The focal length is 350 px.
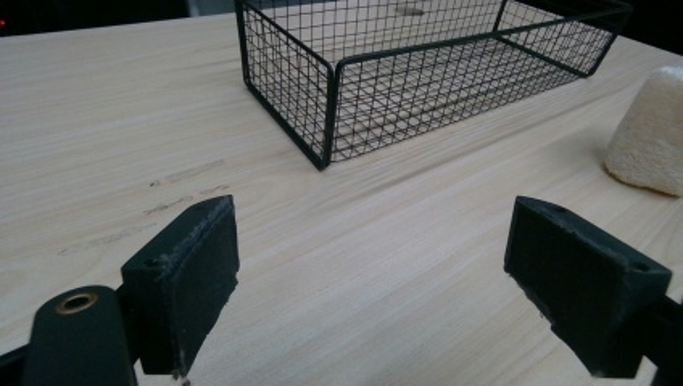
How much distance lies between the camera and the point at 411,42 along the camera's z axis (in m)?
0.448

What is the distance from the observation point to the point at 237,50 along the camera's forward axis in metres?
0.399

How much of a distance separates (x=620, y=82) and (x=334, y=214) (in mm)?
405

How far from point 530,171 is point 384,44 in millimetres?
254

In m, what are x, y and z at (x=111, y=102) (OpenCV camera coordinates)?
(-0.203, -0.081, 0.306)

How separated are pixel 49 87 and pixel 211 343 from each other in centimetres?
30.5

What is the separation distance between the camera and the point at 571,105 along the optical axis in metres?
0.358

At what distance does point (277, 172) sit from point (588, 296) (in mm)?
210

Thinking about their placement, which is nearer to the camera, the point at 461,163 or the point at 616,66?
the point at 461,163

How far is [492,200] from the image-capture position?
0.248 m

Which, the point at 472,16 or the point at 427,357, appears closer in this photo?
the point at 427,357

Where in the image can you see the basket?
(322, 97)

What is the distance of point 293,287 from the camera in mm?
189

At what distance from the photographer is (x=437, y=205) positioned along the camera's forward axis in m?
0.241

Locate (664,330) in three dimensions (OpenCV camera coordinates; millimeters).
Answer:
(56, 24, 60)

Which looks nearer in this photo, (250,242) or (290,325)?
(290,325)

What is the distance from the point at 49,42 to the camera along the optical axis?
382mm

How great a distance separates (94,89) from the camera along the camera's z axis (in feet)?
1.045
